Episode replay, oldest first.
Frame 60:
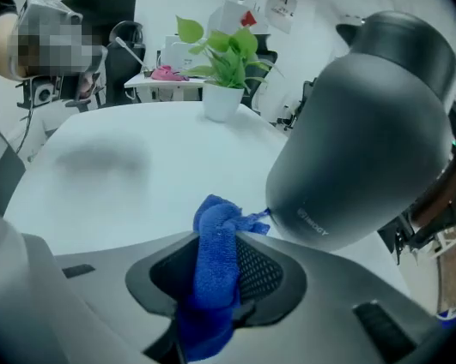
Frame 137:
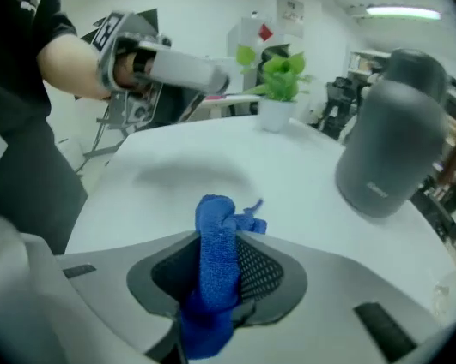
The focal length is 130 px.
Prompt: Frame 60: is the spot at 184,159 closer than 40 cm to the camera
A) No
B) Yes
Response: B) Yes

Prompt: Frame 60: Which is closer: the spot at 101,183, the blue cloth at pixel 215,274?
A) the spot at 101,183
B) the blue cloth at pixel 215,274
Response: B) the blue cloth at pixel 215,274

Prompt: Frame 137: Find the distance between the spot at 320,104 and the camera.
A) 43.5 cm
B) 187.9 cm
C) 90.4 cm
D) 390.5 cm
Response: B) 187.9 cm

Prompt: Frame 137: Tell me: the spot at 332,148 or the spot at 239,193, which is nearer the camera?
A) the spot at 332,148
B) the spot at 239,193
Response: B) the spot at 239,193

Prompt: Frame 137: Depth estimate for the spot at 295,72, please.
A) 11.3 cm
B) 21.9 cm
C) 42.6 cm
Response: B) 21.9 cm

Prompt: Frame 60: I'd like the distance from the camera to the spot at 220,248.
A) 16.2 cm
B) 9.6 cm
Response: B) 9.6 cm

